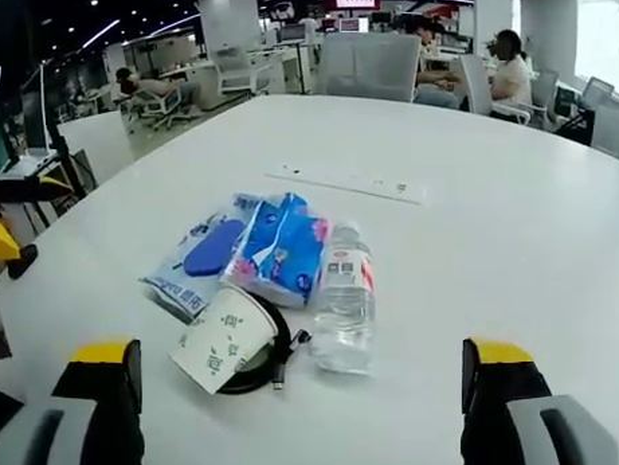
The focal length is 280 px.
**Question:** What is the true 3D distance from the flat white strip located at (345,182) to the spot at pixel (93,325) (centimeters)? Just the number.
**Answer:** 47.6

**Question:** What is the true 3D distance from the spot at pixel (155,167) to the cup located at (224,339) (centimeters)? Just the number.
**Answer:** 61.6

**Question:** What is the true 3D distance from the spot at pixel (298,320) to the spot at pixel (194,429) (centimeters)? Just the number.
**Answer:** 16.2

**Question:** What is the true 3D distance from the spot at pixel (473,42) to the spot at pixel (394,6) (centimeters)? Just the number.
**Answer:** 187.2

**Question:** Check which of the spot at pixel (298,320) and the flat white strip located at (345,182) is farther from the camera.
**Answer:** flat white strip located at (345,182)

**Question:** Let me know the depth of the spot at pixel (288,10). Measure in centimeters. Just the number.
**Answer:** 293.3

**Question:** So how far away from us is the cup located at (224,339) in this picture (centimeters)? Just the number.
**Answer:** 21.0

